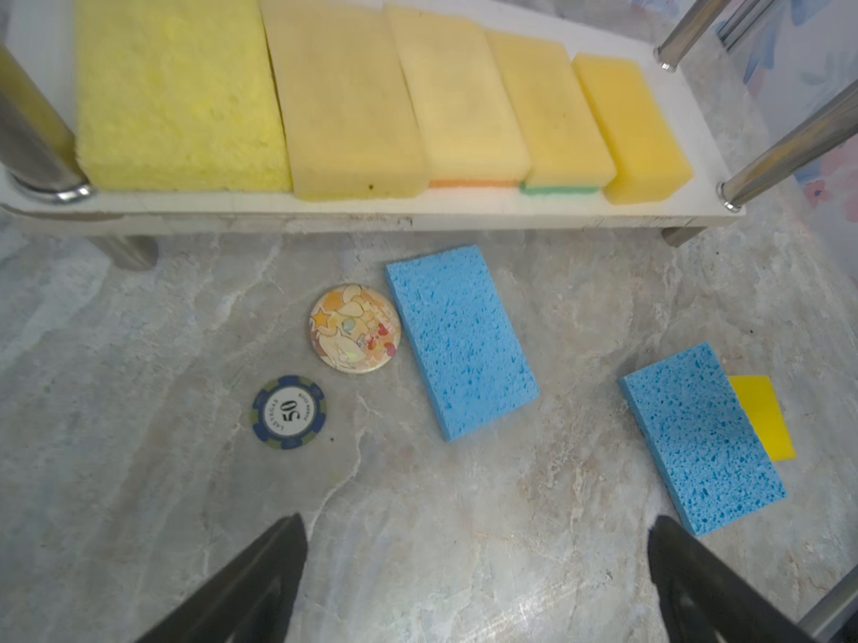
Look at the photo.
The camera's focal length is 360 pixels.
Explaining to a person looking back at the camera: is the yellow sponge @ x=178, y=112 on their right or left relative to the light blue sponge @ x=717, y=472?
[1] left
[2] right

[2]

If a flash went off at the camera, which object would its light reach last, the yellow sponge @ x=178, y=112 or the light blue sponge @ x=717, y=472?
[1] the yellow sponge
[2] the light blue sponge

[2]

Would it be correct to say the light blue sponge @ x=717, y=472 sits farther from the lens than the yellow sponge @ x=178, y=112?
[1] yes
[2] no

[1]

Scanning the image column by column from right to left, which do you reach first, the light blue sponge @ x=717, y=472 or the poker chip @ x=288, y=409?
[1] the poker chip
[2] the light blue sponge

[2]

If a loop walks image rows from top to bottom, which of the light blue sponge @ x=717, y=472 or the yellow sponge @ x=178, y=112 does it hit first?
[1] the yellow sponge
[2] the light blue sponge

[1]

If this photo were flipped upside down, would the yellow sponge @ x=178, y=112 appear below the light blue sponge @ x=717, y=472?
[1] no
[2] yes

[2]

